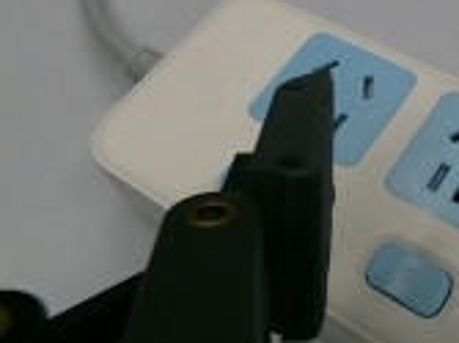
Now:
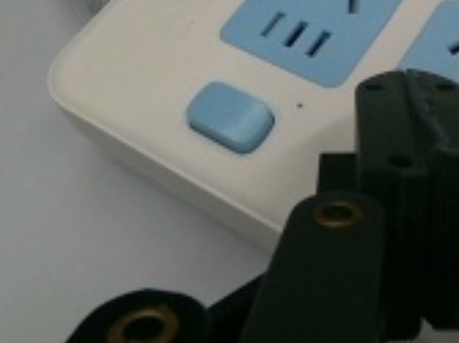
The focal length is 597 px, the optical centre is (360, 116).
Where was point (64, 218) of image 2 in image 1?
[94, 265]
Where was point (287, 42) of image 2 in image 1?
hidden
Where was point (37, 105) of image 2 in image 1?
[71, 157]
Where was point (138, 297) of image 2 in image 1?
on the gripper
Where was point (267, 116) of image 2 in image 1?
hidden
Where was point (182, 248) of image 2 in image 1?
hidden
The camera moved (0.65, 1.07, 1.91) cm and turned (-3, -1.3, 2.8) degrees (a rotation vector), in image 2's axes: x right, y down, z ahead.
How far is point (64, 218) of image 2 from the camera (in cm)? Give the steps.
In image 1: (94, 265)
Lens distortion: small
With the camera's turn undone = (94, 265) rotated by (3, 1.3, -2.8) degrees = (120, 243)
Parallax in x = 120 − 64 = 56 px
Pixels from centre = 120 − 360 = -240 px
Depth = (focal length × move right − pixels from centre × move ahead) / parallax = (597 × 0.65 − (-240) × 1.91) / 56 = (388.05 − (-458.4)) / 56 = 846.45 / 56 = 15.1 cm
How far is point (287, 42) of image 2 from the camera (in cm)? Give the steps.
In image 1: hidden, so can't triangulate
Depth ≈ 13.5 cm
